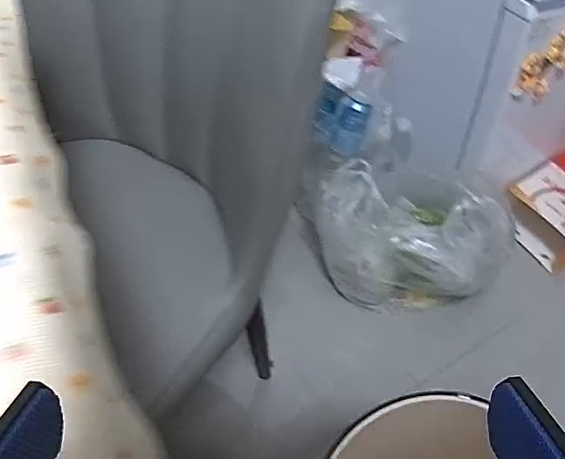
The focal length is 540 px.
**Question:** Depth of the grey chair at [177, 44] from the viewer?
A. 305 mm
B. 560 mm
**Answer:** B.

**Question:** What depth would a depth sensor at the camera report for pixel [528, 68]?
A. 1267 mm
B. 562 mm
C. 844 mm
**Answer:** C.

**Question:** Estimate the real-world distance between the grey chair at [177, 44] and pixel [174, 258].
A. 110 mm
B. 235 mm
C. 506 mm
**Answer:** B.

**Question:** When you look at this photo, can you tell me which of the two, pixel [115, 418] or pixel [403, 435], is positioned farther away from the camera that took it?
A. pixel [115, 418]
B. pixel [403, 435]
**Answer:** B.

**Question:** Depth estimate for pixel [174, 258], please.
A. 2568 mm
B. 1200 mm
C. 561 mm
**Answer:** C.

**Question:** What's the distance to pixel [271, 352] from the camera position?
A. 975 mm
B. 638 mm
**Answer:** A.

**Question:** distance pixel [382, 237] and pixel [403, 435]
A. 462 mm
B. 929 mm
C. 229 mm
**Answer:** A.

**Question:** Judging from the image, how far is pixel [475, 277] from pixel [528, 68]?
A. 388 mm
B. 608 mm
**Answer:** A.

